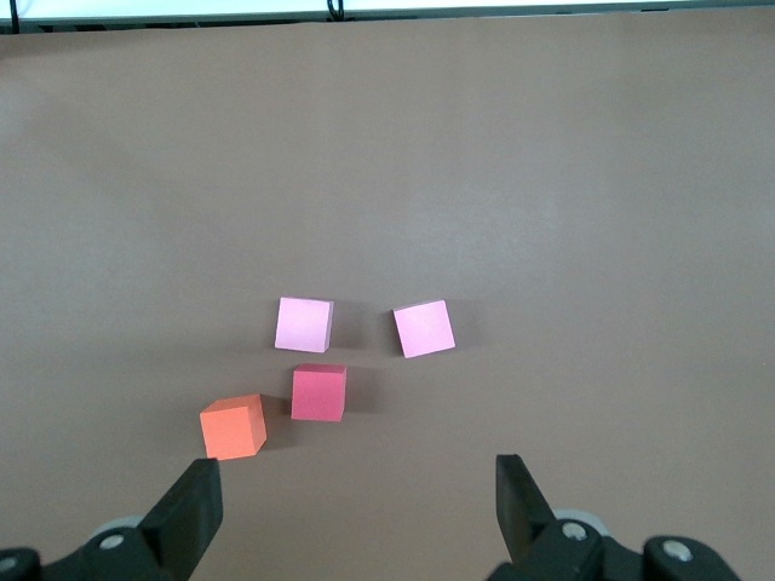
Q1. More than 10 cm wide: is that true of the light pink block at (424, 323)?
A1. No.

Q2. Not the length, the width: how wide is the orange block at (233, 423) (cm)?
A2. Around 7.6 cm.

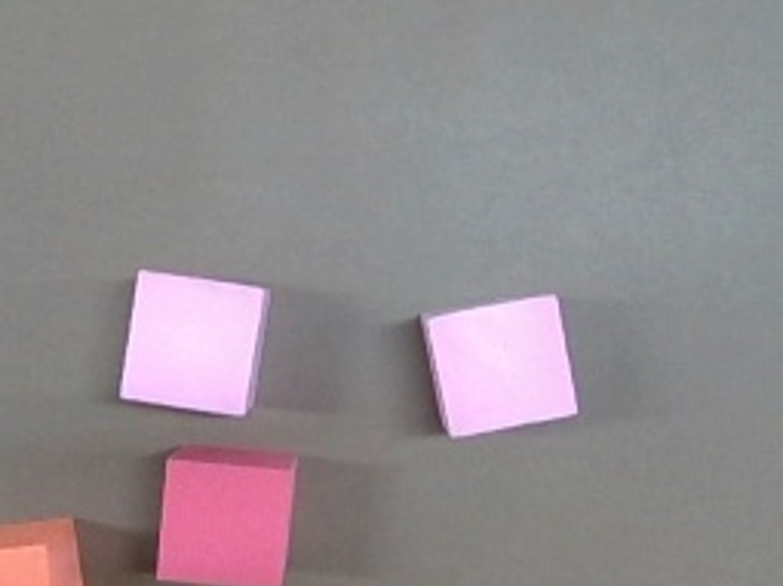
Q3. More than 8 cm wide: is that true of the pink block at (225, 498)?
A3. No.

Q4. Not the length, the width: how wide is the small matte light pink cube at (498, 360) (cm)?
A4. Around 6.4 cm.

